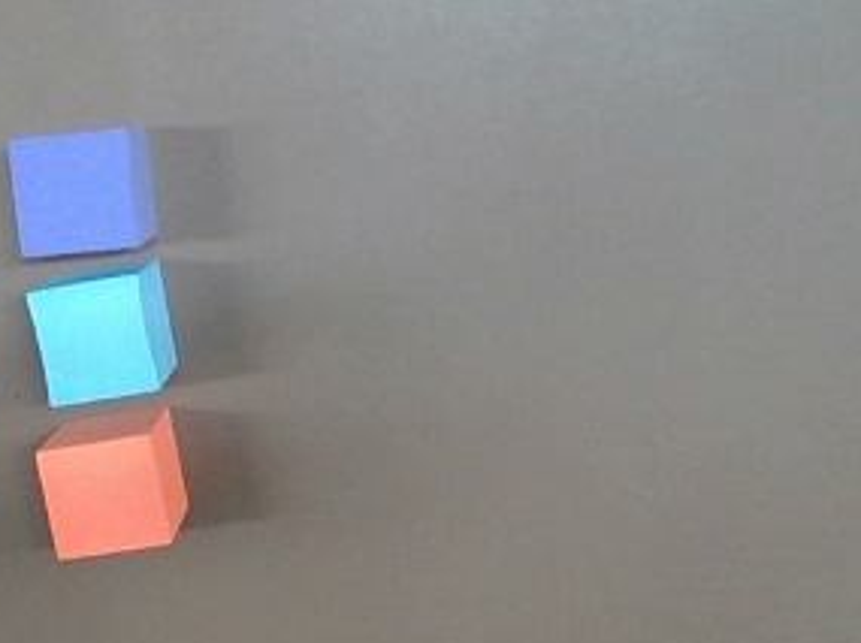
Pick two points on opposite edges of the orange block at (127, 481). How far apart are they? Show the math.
Actual size ≈ 7.3 cm
Opposite edges: (45, 495), (182, 472)
Apparent size = sqrt((182 - 45)^2 + (495 - 472)^2) = 139 px
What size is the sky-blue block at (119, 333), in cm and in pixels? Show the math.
Actual size ≈ 7.0 cm
Opposite edges: (41, 350), (171, 322)
Apparent size = sqrt((171 - 41)^2 + (350 - 322)^2) = 133 px
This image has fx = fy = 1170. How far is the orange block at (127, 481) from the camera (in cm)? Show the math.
Distance = focal length * actual size / apparent size = 1170 * 7.3 / 139 = 61.4 cm
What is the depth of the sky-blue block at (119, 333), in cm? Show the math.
Distance = focal length * actual size / apparent size = 1170 * 7.0 / 133 = 61.6 cm
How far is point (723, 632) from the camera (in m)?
0.665
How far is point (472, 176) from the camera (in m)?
0.633
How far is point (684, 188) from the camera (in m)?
0.627
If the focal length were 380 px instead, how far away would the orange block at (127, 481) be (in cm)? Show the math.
Distance = focal length * actual size / apparent size = 380 * 7.3 / 139 = 20.0 cm
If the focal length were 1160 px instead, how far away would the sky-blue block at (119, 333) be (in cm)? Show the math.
Distance = focal length * actual size / apparent size = 1160 * 7.0 / 133 = 61.1 cm
